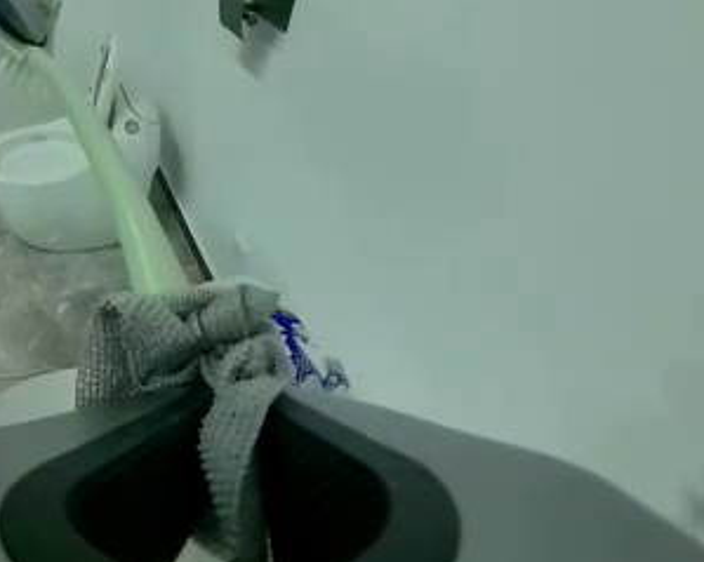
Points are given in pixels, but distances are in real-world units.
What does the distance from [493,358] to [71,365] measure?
1.187m

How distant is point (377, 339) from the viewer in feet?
2.295

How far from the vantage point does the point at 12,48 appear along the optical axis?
137mm

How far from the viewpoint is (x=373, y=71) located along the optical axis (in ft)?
1.729

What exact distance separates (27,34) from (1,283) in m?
1.396

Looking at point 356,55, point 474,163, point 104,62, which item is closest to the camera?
point 474,163

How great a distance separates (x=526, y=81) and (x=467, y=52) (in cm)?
8.9

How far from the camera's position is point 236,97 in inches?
32.51

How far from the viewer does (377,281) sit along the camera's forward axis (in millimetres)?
661

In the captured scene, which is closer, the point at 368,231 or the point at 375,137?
the point at 375,137

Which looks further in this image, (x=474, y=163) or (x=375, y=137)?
(x=375, y=137)

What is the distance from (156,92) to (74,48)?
481mm

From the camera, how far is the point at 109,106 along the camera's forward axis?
840mm

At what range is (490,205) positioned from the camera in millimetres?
473

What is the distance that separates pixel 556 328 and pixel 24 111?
2.101 metres

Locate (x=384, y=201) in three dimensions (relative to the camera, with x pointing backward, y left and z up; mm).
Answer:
(-599, -58, 131)

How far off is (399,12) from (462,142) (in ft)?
0.727

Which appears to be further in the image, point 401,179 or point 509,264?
point 401,179

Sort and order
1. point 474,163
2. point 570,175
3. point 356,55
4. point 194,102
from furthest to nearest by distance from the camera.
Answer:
point 194,102 > point 356,55 > point 474,163 > point 570,175

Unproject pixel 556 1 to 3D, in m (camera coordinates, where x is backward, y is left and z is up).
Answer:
(-0.321, -0.253, 0.292)

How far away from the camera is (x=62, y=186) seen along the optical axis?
0.869 m

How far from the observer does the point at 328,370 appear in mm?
578

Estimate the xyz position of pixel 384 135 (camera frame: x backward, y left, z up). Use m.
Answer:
(-0.556, -0.061, 0.231)
